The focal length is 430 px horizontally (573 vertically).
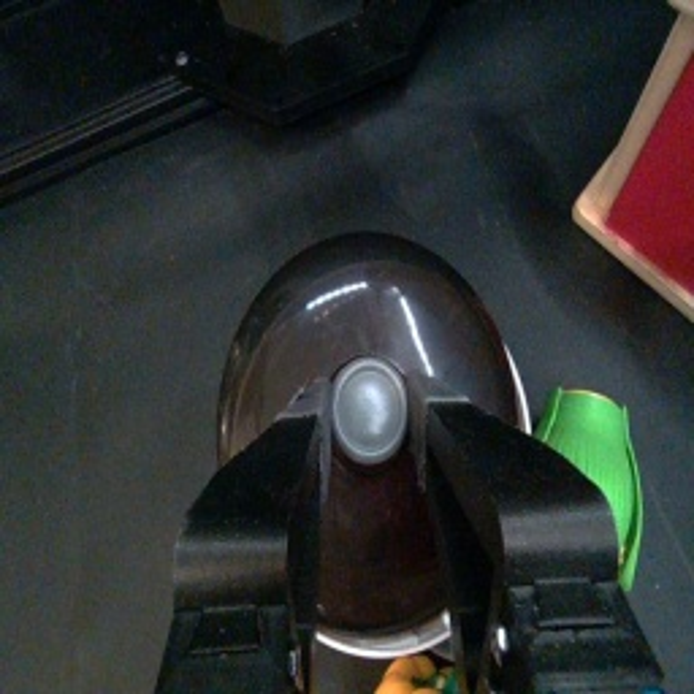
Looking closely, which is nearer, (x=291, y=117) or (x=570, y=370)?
(x=570, y=370)

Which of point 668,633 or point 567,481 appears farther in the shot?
point 668,633

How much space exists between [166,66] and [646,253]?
336mm

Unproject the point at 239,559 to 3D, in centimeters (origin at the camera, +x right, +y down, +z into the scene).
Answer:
(-1.8, 2.7, 7.1)

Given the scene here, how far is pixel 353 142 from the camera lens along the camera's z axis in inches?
11.19

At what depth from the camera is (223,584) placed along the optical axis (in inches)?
2.78

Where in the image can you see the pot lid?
[367,529]

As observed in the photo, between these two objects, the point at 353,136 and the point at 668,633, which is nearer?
the point at 668,633

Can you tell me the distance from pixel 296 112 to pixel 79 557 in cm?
22.8

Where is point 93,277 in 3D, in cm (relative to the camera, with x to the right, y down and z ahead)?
(-16.7, -3.3, 27.6)

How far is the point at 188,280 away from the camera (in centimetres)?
26.6

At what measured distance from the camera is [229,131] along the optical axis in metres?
0.303

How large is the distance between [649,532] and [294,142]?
261 mm

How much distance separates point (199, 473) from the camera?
22.6 centimetres

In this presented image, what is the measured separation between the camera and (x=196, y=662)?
0.065 meters

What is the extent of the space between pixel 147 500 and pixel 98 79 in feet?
0.864

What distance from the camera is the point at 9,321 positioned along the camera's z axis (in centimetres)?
27.4

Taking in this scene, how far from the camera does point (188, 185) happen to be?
29.1 centimetres
